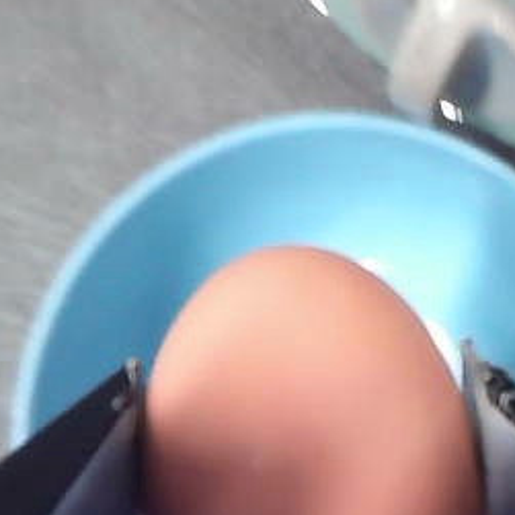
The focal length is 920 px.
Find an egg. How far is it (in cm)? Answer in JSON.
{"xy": [310, 454], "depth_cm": 10.5}
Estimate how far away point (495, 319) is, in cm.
20.6
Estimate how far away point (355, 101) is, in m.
0.241
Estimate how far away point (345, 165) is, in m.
0.195
